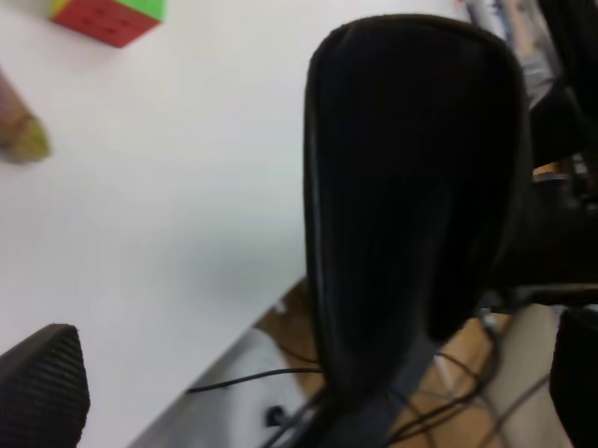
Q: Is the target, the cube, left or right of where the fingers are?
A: Left
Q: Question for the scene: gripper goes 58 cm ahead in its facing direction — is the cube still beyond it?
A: Nope
